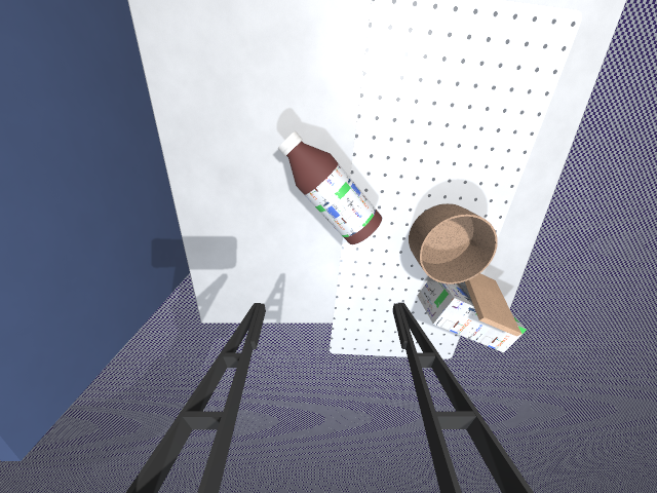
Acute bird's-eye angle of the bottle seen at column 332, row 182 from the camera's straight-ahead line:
38 degrees
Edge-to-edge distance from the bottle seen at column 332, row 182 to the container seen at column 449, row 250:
59 millimetres
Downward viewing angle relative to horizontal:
65 degrees
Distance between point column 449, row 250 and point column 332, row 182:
229 millimetres
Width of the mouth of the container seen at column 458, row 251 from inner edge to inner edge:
100 millimetres
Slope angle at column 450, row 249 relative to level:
0 degrees
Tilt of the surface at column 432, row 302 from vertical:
0 degrees
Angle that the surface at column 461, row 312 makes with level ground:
0 degrees
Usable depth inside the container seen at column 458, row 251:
54 millimetres
